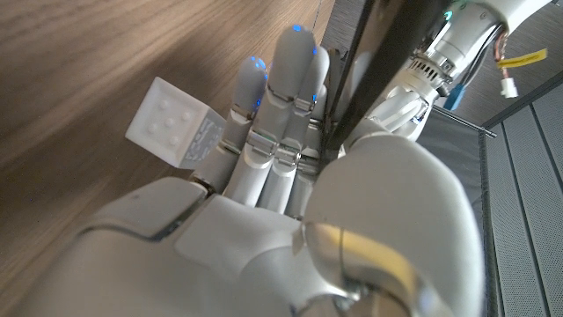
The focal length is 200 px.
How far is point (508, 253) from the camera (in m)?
1.041
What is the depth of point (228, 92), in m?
0.281
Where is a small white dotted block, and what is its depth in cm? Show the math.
Pixel: (171, 132)
Edges: (159, 157), (193, 98)
Size in the image = √((193 − 159)² + (157 − 98)²) = 68 px
Actual size ≈ 5.3 cm
Distance from the camera = focal length × actual size / size in the image = 200 × 5.3 / 68 = 15.6 cm
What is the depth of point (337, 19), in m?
1.932
